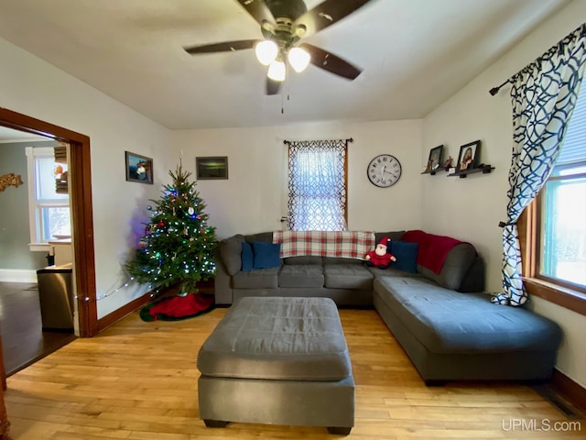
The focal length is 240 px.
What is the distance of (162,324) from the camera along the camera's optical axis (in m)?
2.68

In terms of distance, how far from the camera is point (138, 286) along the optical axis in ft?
10.5

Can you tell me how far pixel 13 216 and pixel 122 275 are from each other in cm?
308

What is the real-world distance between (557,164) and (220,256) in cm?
330

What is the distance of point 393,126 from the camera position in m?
3.73

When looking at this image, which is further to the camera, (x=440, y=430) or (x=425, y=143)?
(x=425, y=143)

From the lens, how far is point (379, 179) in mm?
3807

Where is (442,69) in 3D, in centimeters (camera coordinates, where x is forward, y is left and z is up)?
(229, -143, 144)

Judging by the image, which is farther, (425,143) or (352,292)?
(425,143)

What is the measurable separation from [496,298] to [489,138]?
4.93ft

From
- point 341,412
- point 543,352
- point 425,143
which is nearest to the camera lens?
point 341,412

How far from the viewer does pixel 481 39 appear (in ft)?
6.21

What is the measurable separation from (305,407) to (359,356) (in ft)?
3.01

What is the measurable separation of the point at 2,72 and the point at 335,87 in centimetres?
276

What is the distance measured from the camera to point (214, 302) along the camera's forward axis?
3178 millimetres

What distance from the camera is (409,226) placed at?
12.5 feet

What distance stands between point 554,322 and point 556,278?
0.32 meters

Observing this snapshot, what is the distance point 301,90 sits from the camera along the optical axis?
8.66ft

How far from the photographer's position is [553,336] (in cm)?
162

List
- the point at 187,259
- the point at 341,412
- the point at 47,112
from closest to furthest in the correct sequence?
the point at 341,412 < the point at 47,112 < the point at 187,259

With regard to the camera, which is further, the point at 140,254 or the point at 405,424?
the point at 140,254

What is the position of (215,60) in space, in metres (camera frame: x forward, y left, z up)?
(2.08, 0.67, 1.37)

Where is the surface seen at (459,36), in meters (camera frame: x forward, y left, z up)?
(1.82, -1.26, 1.39)
